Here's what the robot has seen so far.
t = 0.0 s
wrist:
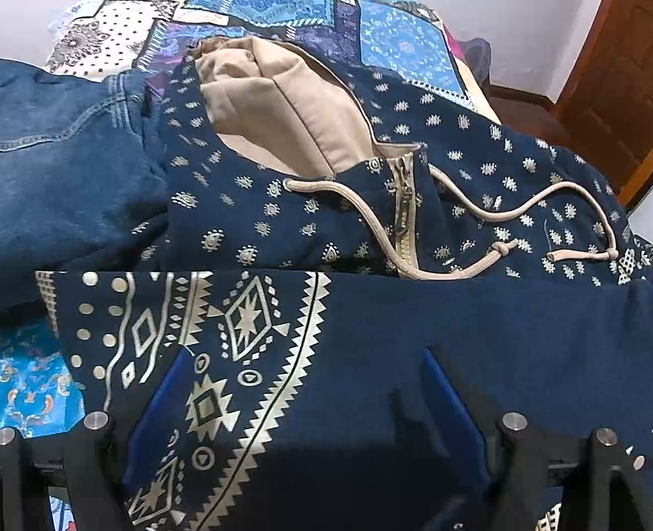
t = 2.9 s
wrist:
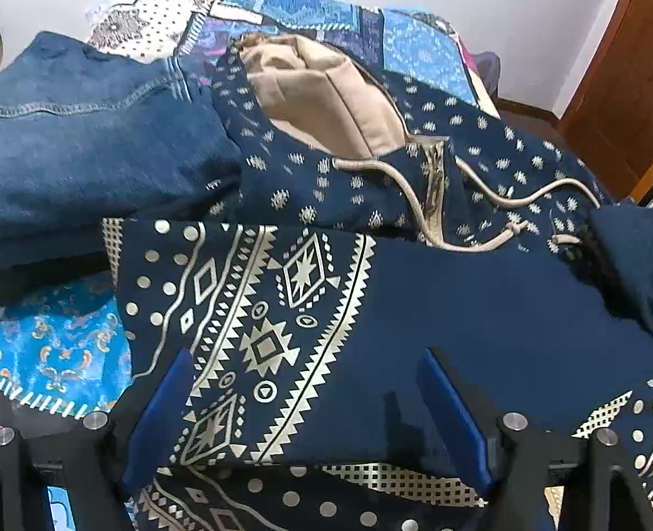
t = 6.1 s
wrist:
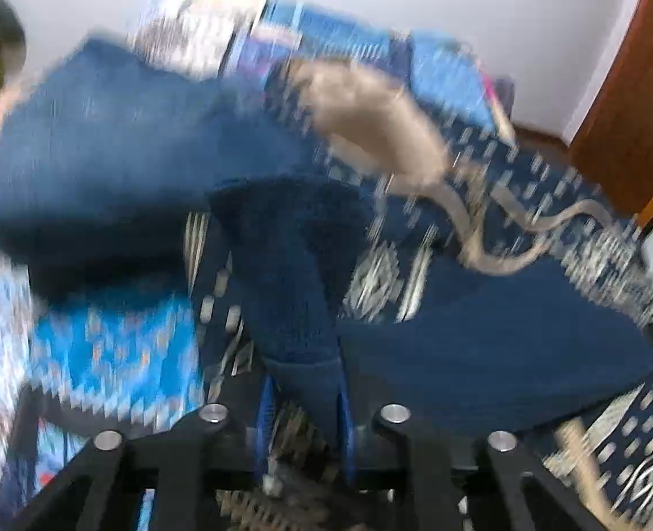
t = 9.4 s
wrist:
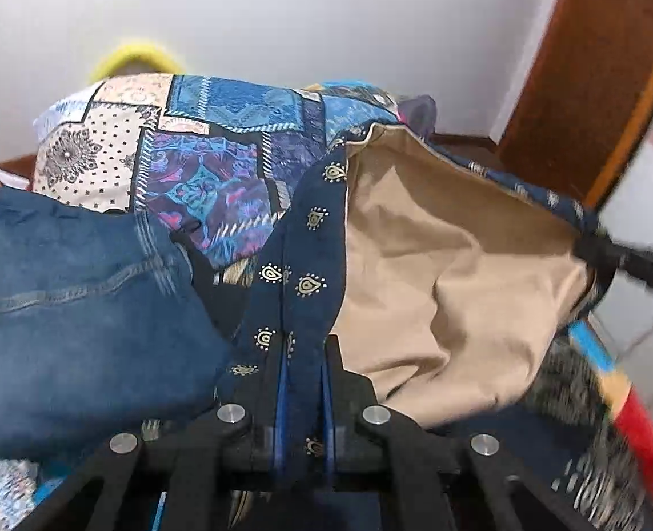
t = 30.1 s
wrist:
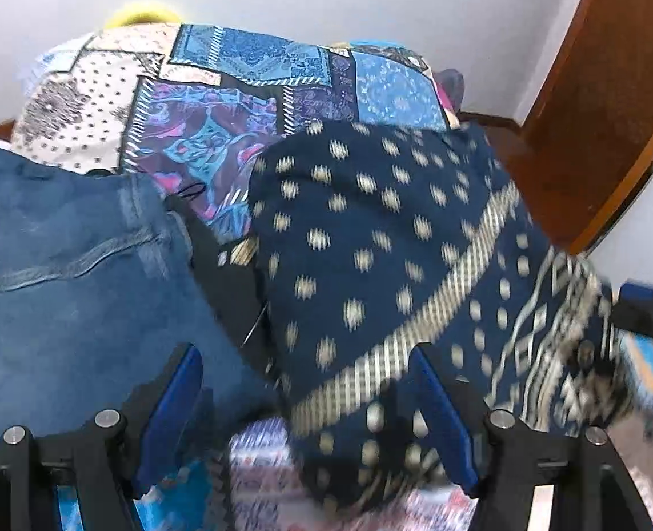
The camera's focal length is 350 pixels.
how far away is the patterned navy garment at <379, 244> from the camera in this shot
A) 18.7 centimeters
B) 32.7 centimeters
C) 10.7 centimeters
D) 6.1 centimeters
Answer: A) 18.7 centimeters
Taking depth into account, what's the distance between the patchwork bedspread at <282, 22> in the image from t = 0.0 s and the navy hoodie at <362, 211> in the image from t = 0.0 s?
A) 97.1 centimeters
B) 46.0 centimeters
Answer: B) 46.0 centimeters
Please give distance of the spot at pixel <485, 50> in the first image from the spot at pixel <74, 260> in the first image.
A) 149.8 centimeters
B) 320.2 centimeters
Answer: A) 149.8 centimeters
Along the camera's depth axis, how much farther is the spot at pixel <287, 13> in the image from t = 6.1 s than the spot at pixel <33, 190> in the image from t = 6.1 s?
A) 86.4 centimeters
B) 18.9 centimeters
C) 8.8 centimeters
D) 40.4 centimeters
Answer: D) 40.4 centimeters
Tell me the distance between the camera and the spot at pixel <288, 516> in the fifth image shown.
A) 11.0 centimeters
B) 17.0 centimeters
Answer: B) 17.0 centimeters
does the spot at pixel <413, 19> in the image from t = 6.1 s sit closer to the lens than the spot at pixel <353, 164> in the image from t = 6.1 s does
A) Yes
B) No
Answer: B) No
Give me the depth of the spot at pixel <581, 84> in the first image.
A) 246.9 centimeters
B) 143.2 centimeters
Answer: B) 143.2 centimeters
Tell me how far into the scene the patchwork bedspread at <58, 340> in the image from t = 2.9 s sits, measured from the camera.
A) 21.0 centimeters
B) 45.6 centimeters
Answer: A) 21.0 centimeters
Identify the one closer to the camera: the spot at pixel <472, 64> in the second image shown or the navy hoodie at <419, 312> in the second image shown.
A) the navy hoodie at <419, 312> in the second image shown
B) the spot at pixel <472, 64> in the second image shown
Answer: A) the navy hoodie at <419, 312> in the second image shown
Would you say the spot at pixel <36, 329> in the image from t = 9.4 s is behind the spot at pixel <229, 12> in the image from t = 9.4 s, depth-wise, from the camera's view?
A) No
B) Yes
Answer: A) No
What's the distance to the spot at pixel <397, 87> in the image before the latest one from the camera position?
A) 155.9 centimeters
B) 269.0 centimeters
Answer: A) 155.9 centimeters
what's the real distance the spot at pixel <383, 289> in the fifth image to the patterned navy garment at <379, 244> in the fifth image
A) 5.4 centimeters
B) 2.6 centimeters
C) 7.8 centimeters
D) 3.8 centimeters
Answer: B) 2.6 centimeters
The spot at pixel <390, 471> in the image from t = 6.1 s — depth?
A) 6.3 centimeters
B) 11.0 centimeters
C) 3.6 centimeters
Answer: A) 6.3 centimeters
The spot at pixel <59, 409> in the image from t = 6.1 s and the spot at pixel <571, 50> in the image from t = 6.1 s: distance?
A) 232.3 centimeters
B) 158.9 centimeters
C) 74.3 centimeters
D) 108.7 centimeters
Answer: A) 232.3 centimeters
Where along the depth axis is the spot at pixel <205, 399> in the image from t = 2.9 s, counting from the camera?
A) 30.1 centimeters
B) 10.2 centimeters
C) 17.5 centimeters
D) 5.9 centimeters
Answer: C) 17.5 centimeters
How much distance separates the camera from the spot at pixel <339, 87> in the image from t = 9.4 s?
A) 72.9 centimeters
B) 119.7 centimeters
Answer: A) 72.9 centimeters
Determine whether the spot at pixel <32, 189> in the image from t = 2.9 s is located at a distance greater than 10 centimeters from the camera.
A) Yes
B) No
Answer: A) Yes
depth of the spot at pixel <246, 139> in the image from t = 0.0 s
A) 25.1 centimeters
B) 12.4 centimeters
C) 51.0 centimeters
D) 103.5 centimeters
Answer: A) 25.1 centimeters
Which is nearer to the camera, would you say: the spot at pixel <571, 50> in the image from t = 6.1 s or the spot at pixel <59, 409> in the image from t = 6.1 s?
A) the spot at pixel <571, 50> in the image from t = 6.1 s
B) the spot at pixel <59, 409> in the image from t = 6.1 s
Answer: B) the spot at pixel <59, 409> in the image from t = 6.1 s
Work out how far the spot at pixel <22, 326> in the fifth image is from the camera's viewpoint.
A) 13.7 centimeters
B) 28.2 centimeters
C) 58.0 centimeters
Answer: A) 13.7 centimeters
